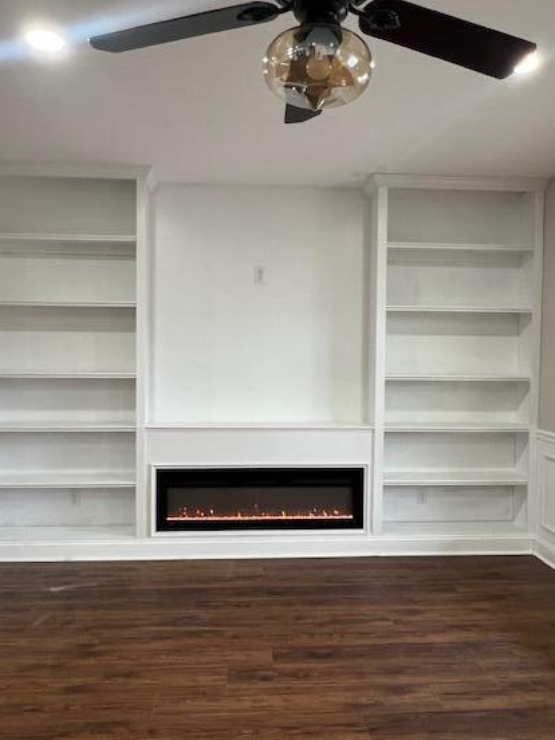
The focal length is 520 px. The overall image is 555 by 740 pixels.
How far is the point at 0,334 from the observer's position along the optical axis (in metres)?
3.54

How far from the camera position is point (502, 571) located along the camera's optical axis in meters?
3.32

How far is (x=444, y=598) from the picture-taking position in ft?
9.71

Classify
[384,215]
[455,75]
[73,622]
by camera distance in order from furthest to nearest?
[384,215] → [73,622] → [455,75]

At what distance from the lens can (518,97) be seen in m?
2.42

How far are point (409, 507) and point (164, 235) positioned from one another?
8.64 ft

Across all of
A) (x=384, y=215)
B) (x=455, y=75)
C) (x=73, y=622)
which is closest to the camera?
(x=455, y=75)

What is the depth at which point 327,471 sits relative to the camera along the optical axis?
3.56 m

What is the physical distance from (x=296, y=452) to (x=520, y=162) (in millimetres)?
2310

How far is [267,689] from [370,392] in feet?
6.49

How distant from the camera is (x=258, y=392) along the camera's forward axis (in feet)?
12.4

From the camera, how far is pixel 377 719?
1.98m

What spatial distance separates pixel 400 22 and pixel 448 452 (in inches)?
119

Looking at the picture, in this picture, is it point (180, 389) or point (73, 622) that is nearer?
point (73, 622)

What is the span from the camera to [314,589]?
9.97ft

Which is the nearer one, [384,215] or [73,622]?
[73,622]

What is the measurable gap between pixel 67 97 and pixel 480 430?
311 centimetres

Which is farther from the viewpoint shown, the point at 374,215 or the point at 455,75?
the point at 374,215

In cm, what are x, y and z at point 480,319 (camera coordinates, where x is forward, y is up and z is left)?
(378, 36, -147)

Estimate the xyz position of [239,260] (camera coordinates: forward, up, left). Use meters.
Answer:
(3.73, 0.78, 0.27)

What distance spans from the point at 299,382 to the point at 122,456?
4.48 ft

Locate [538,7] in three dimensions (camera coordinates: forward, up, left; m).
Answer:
(1.81, 1.25, -0.89)

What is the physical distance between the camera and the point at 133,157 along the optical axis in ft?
10.3
